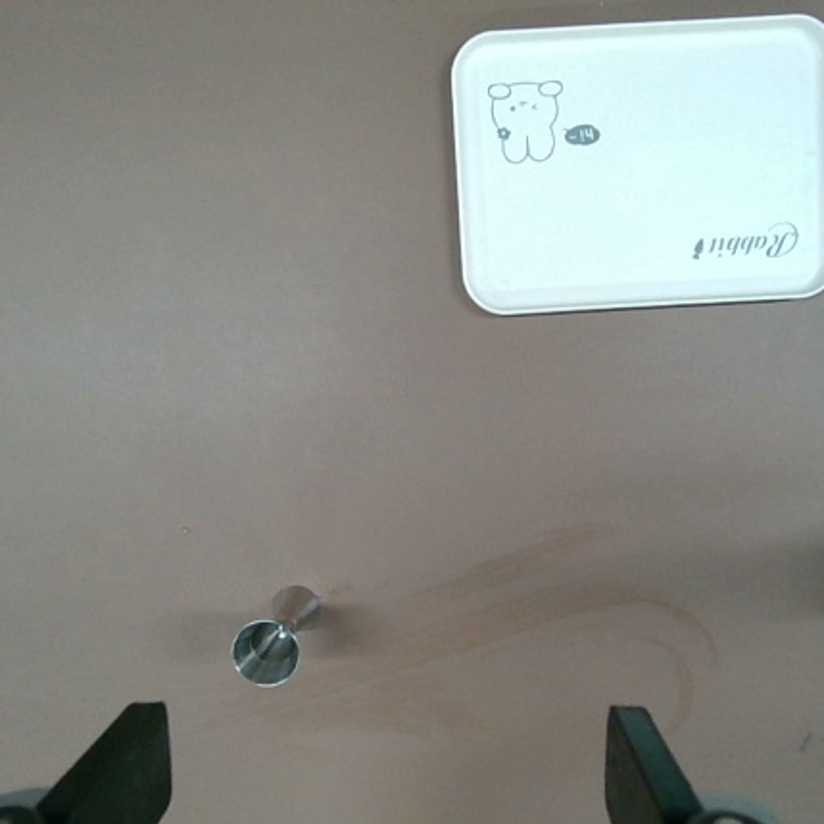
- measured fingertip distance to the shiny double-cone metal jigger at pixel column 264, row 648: 17.2 in
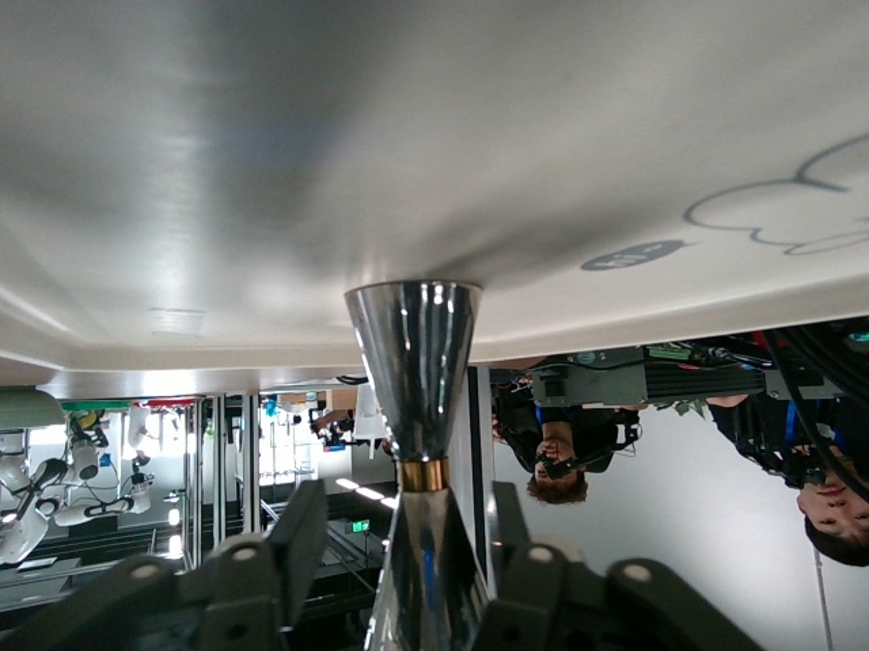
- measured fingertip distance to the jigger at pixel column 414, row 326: 2.7 in
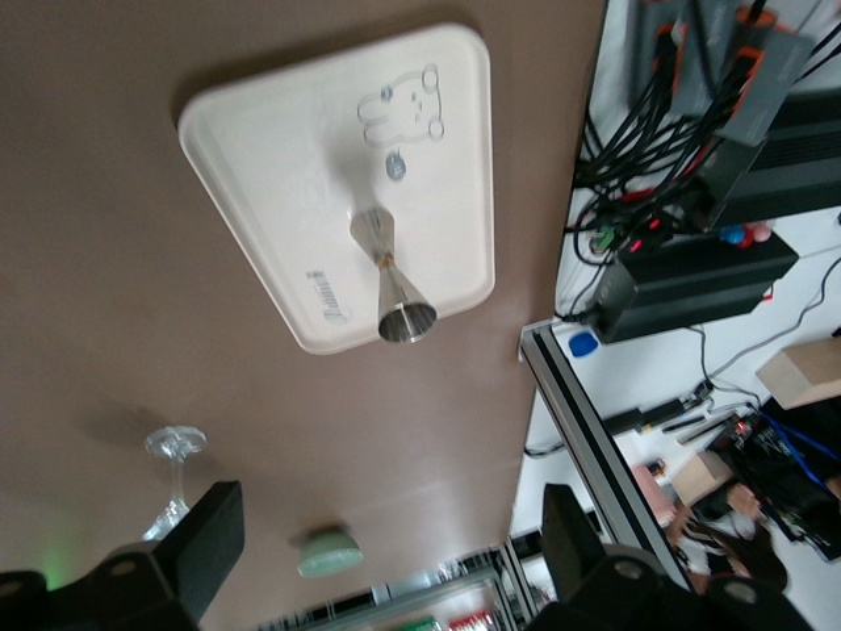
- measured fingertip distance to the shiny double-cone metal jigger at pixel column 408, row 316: 9.2 in
